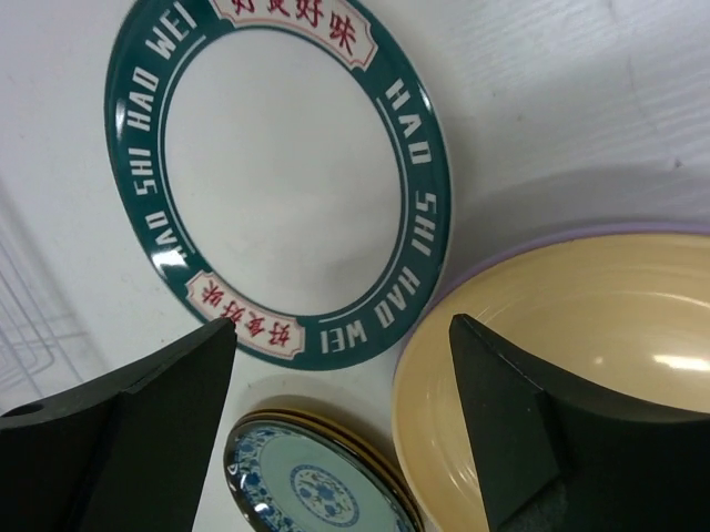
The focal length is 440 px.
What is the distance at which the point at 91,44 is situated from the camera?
242 mm

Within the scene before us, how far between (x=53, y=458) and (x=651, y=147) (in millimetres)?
187

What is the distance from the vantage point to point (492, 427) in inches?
4.10

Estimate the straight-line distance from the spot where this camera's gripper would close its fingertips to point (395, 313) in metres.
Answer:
0.06

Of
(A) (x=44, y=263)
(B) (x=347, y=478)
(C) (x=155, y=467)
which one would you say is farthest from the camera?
(A) (x=44, y=263)

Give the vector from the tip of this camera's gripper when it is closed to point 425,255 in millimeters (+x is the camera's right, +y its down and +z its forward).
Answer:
(34, -25, 40)

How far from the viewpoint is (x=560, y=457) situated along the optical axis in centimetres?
6.9

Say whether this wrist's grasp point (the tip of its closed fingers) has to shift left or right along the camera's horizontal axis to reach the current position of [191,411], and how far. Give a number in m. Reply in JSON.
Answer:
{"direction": "left", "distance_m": 0.037}

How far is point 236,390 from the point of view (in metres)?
0.32

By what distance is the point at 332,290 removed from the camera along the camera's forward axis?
0.23 metres

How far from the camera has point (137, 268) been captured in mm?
307

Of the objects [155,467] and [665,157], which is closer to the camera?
[155,467]

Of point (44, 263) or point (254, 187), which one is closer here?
point (254, 187)

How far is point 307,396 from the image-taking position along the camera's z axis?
284mm

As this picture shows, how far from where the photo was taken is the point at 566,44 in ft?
0.50

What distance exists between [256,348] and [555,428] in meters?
0.20

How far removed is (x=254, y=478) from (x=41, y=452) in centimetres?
29.2

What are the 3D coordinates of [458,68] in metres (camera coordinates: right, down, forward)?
(0.039, -0.078, 0.169)

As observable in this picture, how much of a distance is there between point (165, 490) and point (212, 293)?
6.70 inches

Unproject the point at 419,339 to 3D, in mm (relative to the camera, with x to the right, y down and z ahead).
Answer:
(28, 31, 194)

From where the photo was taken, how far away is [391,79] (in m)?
0.17

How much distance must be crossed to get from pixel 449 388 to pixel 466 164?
0.351 feet

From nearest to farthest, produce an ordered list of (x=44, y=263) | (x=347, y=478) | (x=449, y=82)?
(x=449, y=82) → (x=347, y=478) → (x=44, y=263)

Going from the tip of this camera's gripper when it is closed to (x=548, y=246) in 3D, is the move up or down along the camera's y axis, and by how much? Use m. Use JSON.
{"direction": "up", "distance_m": 0.027}

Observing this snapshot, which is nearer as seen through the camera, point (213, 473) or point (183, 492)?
point (183, 492)

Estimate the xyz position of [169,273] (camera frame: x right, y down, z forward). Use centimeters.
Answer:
(-11.0, 0.2, 25.6)

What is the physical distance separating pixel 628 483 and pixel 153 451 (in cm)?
8.6
